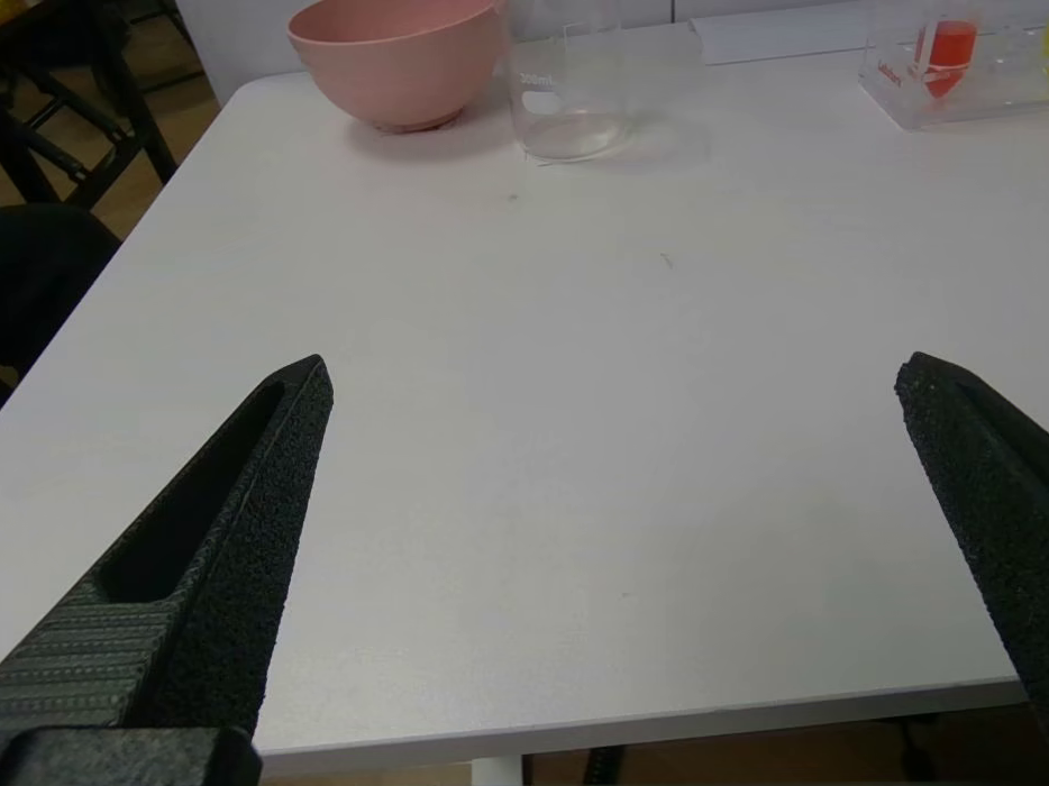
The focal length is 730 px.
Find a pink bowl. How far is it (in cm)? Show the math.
Location: (398, 54)
Opposite edges: (306, 65), (493, 65)
Apparent size = 493 - 306 = 187 px
Actual size: about 12.3 cm
Depth = focal length * actual size / apparent size = 730 * 12.3 / 187 = 48.0 cm
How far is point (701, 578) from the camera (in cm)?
24.0
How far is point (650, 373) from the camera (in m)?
0.311
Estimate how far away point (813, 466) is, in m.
0.268
